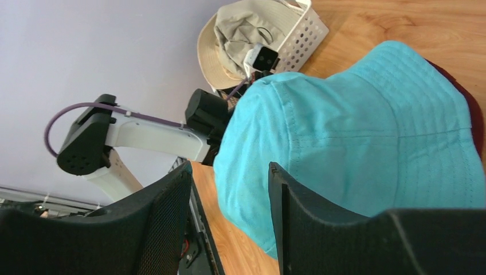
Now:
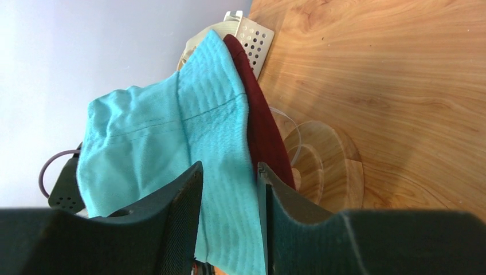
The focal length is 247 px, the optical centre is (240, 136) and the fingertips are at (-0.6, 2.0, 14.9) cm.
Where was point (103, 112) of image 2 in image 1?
[301, 103]
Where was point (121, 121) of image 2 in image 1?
[339, 122]
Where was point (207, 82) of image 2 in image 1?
[429, 106]
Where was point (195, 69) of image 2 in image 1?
[398, 85]
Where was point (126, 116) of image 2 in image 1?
[346, 118]
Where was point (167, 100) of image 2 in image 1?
[385, 112]
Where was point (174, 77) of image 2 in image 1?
[368, 84]
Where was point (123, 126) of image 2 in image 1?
[341, 128]
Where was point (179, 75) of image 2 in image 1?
[371, 83]
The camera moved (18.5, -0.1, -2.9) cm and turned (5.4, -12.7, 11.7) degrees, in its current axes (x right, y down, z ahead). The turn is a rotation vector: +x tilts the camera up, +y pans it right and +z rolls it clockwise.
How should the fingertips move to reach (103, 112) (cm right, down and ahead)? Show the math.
Match in image 1: (301, 103)
Lens distortion: small
Corrected for the turn = (301, 103) rotated by (-5.4, 12.7, -11.7) degrees = (356, 106)
Shift in x = 356 − 103 = 253 px
Pixels from centre = 356 − 240 = 116 px
Depth = (focal length × move right − pixels from centre × move ahead) / shift = (247 × 18.5 − 116 × (-2.9)) / 253 = (4569.5 − (-336.4)) / 253 = 4905.9 / 253 = 19.4 cm
Right of the camera = (x − centre x) × depth / focal length = (103 − 240) × 19.4 / 247 = -10.8 cm
Down from the camera = (y − centre y) × depth / focal length = (112 − 136) × 19.4 / 247 = -1.9 cm
From the fingertips = (right, down, depth) − fingertips = (-10.8, -1.9, 19.4) − (-0.6, 2.0, 14.9) = (-10.2, -3.9, 4.5) cm
Between the fingers? no
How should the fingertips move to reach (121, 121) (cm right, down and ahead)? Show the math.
Match in image 1: (339, 122)
Lens distortion: small
Corrected for the turn = (339, 122) rotated by (-5.4, 12.7, -11.7) degrees = (406, 117)
Shift in x = 406 − 121 = 285 px
Pixels from centre = 406 − 240 = 166 px
Depth = (focal length × move right − pixels from centre × move ahead) / shift = (247 × 18.5 − 166 × (-2.9)) / 285 = (4569.5 − (-481.4)) / 285 = 5050.9 / 285 = 17.7 cm
Right of the camera = (x − centre x) × depth / focal length = (121 − 240) × 17.7 / 247 = -8.5 cm
Down from the camera = (y − centre y) × depth / focal length = (121 − 136) × 17.7 / 247 = -1.1 cm
From the fingertips = (right, down, depth) − fingertips = (-8.5, -1.1, 17.7) − (-0.6, 2.0, 14.9) = (-7.9, -3.1, 2.8) cm
Between the fingers? no
